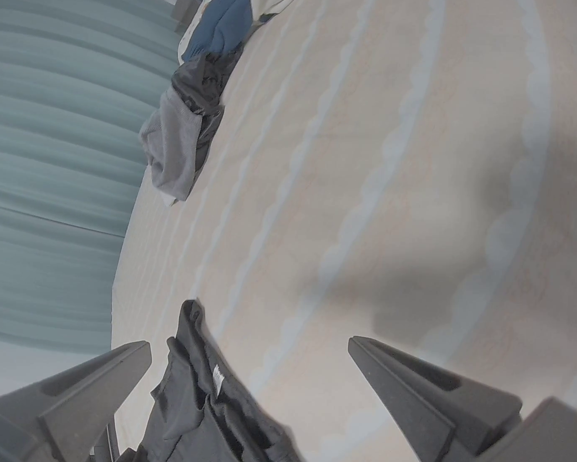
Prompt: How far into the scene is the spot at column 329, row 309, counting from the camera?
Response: Looks like 0.130 m.

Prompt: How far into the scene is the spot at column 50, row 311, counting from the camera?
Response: Looks like 1.139 m.

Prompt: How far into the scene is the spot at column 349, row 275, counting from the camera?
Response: Looks like 0.127 m.

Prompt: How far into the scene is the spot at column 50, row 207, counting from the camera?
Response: Looks like 0.932 m.

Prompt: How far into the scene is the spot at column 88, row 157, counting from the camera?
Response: Looks like 0.994 m.

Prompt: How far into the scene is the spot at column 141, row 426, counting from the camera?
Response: Looks like 0.322 m.

